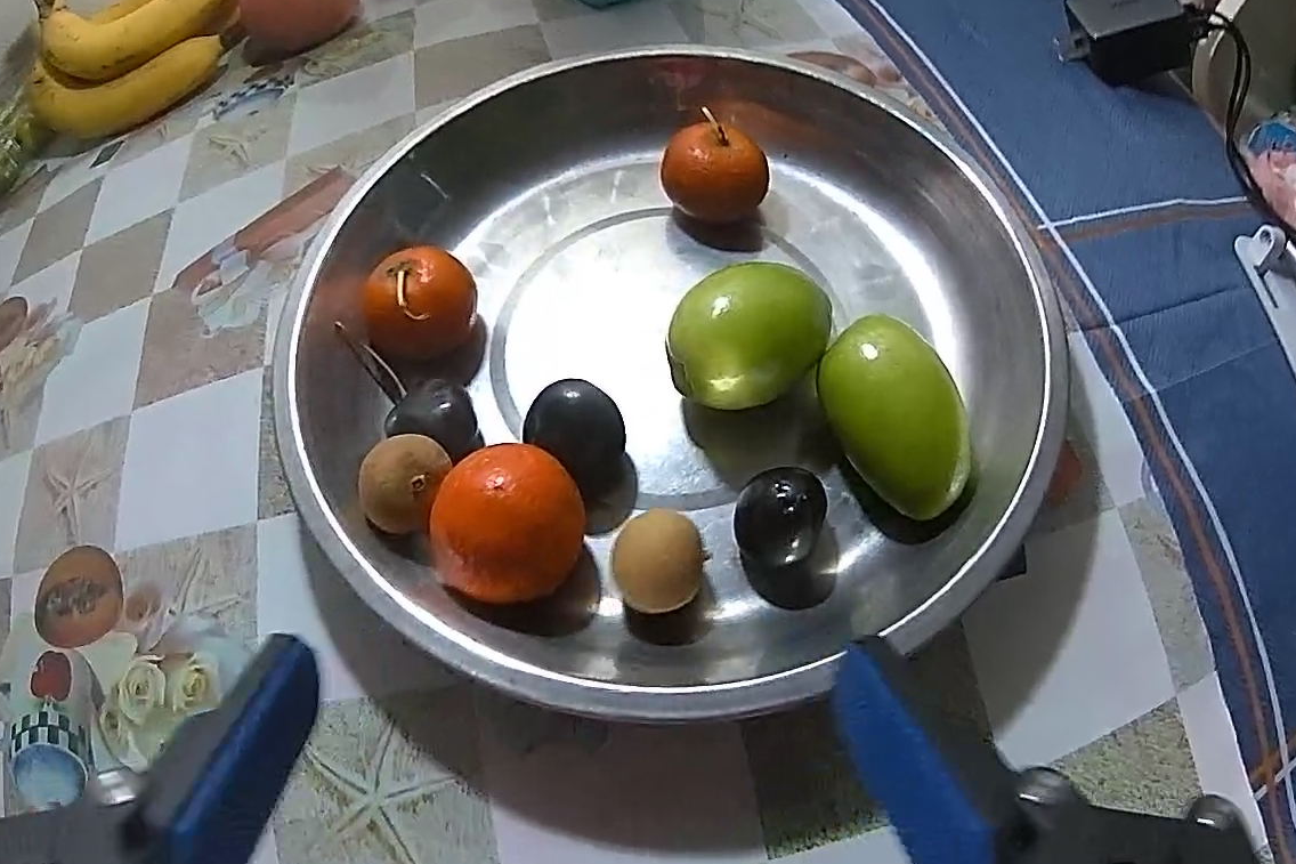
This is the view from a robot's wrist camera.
Checking the steel bowl located at (534, 179) against the tan round fruit located at (662, 555), the farther from the camera turns out to be the steel bowl.
Measured across, the tan round fruit located at (662, 555) comes to 2.3 cm.
distance from the tan round fruit located at (662, 555) to the steel bowl located at (534, 179) is roughly 16.0 cm
